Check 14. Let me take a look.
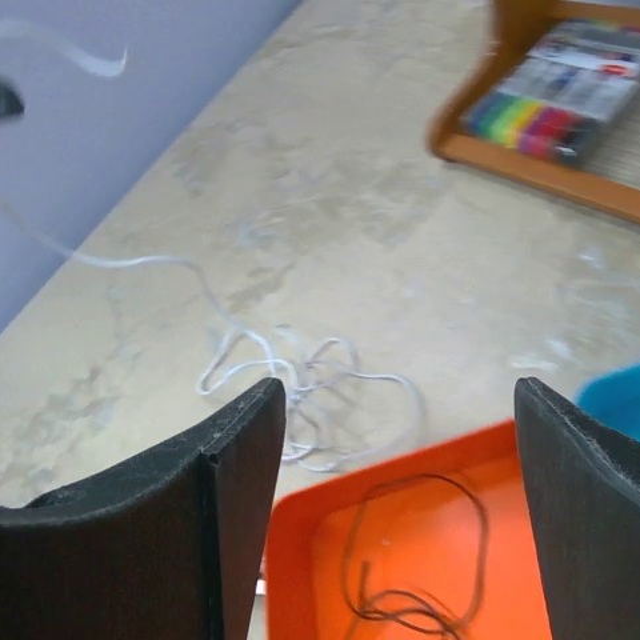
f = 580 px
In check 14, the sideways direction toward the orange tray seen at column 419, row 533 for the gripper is right.
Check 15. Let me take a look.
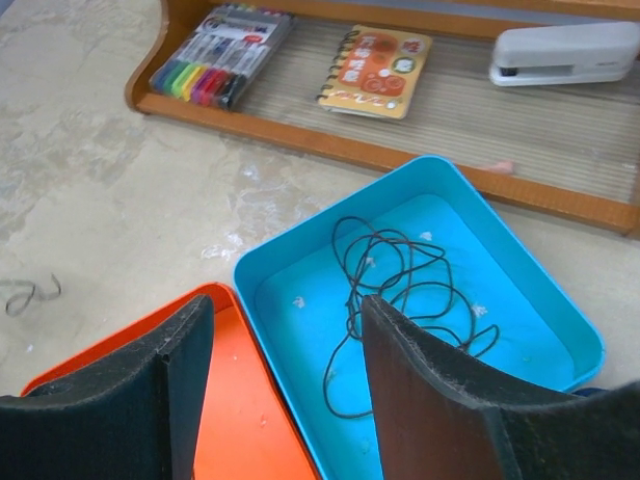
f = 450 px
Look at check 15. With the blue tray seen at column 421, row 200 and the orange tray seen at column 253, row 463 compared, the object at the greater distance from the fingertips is the blue tray.
